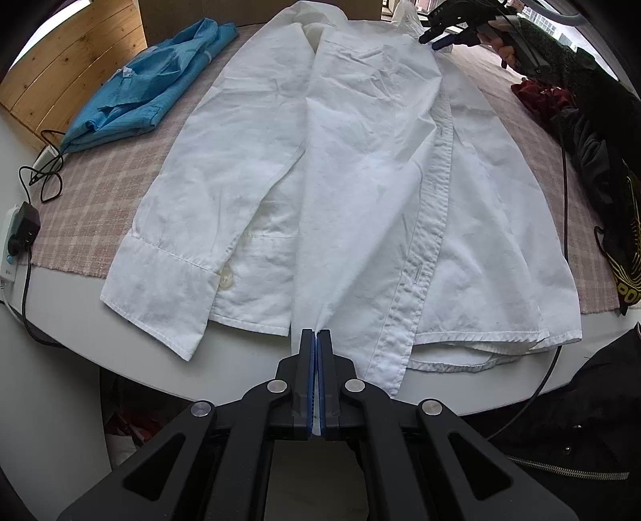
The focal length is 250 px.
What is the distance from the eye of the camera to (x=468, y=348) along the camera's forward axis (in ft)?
0.481

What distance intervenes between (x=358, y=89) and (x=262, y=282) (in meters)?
0.199

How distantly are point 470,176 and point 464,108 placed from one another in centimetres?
14.3

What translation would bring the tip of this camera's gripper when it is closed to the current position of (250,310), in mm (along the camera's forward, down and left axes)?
(18, -11, 40)

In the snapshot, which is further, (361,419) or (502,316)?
(502,316)

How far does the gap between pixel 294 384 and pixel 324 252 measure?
85 millimetres

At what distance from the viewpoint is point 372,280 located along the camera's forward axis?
0.481 feet

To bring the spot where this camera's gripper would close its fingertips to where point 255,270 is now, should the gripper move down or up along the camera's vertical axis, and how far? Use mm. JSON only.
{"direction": "up", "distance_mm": 36}

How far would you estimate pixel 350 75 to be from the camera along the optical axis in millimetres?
189

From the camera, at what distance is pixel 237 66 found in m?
0.202

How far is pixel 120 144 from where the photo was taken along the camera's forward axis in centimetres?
21.0

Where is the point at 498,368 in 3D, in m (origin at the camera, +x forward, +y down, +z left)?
(0.142, 0.074, -0.141)

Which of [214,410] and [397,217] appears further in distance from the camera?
[397,217]

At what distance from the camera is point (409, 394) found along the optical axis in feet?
0.462

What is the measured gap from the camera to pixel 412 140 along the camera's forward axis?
0.568 feet

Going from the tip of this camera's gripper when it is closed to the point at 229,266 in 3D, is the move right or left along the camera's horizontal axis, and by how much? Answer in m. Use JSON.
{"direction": "left", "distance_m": 0.056}

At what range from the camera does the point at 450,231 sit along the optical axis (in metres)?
0.161

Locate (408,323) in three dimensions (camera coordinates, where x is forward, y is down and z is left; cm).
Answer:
(14.2, 3.1, -5.7)

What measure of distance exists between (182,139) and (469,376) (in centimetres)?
32.4

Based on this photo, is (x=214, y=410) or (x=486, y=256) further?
(x=486, y=256)

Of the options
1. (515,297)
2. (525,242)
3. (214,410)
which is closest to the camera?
(214,410)

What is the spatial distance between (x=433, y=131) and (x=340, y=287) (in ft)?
0.540

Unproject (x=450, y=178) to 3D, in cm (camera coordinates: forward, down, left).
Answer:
(17.3, -7.7, -11.1)

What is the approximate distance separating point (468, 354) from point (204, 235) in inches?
8.16

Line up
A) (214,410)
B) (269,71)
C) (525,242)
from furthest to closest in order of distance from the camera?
(269,71) > (525,242) > (214,410)

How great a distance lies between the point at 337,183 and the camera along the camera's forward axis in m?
0.162

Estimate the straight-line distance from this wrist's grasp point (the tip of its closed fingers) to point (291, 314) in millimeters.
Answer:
21
